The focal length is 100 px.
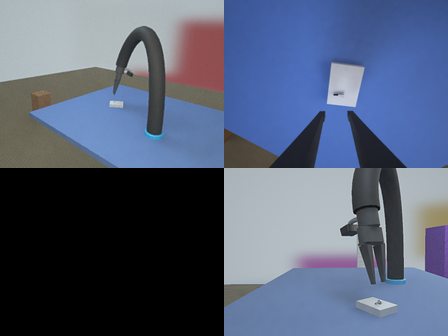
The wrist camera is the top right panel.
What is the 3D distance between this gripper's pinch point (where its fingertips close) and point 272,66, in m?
0.166

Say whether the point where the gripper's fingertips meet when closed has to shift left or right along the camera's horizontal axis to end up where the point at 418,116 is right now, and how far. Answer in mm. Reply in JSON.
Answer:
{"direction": "right", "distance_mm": 213}

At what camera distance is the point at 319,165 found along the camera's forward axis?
31.5 cm

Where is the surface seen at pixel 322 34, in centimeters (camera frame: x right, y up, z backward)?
(-2.6, 9.5, -18.5)

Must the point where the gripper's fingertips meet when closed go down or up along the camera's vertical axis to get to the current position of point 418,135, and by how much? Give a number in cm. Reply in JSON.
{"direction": "down", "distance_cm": 9.9}

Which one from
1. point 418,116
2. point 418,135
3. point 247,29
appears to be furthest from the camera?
point 418,135

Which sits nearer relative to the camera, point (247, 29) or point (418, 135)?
point (247, 29)

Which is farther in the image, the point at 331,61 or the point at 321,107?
the point at 321,107

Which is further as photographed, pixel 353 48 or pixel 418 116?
pixel 418 116

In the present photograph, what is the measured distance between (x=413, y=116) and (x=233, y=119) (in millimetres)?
464

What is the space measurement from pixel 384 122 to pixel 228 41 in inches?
15.29

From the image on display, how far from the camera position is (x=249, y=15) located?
17.4cm

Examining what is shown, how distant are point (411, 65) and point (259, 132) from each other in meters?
0.412

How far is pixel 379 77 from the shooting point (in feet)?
0.703

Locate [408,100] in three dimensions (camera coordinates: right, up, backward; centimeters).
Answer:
(17.4, -3.9, -23.4)

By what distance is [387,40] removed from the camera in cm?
18.9

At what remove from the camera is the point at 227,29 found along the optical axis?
18.1cm

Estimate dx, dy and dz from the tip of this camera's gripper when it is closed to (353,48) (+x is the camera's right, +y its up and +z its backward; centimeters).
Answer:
(3.5, 11.7, -4.3)

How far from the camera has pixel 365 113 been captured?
24.7cm

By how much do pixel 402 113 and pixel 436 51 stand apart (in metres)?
0.154

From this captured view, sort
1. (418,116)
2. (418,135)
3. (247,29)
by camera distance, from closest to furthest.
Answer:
1. (247,29)
2. (418,116)
3. (418,135)

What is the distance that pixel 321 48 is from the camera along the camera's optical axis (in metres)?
0.194

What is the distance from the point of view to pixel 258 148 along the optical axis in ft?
5.106

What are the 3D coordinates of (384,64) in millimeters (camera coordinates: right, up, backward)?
(103, 42, -204)

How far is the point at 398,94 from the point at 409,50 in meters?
0.097

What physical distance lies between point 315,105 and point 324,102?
24 mm

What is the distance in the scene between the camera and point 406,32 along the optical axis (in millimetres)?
184
